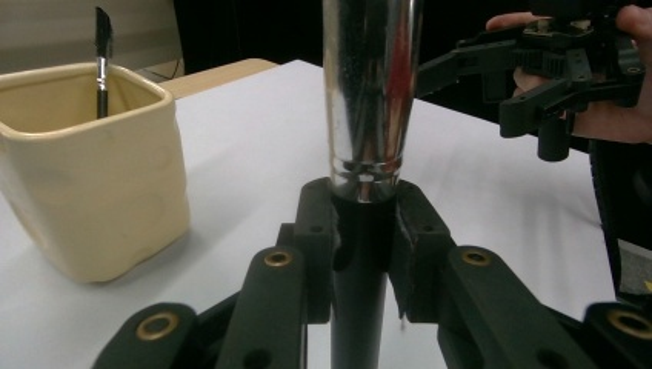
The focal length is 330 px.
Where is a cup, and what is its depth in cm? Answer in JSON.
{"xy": [94, 171], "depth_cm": 16.4}
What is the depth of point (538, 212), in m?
0.338
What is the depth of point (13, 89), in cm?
18.4
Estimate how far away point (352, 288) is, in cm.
9.0
